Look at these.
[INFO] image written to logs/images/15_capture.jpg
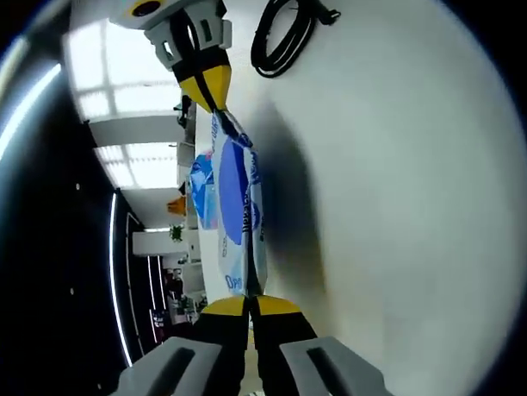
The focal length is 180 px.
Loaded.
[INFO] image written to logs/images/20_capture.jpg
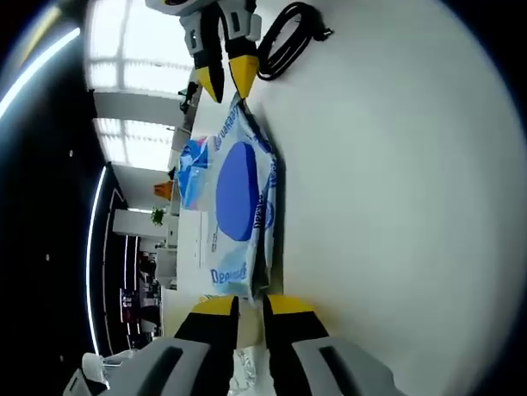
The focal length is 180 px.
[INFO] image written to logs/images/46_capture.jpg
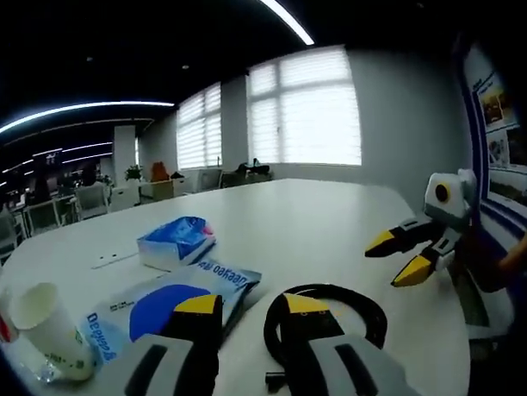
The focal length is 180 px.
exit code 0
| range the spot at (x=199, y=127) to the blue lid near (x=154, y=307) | 451.6 cm |
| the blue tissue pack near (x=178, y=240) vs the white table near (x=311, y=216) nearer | The blue tissue pack |
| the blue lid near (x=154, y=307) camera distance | 15.1 cm |
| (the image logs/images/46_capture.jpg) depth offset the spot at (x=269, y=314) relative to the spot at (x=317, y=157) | -221.0 cm |
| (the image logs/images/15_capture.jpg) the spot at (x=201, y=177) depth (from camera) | 29.3 cm |
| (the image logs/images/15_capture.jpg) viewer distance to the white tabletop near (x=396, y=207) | 7.3 cm |
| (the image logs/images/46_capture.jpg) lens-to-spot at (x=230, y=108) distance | 327.6 cm |
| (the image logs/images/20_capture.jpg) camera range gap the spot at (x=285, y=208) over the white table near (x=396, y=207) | 7.4 cm |
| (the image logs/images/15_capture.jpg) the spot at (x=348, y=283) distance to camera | 9.7 cm |
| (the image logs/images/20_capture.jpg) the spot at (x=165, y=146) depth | 370.0 cm |
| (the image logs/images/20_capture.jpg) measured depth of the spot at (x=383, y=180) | 7.6 cm |
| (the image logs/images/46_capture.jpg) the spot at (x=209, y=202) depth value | 80.8 cm |
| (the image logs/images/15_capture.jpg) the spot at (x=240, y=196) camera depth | 14.6 cm |
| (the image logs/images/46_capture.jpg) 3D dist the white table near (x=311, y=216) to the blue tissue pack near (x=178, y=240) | 41.6 cm |
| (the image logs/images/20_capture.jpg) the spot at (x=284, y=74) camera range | 16.8 cm |
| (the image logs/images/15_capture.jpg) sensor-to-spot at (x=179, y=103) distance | 220.4 cm |
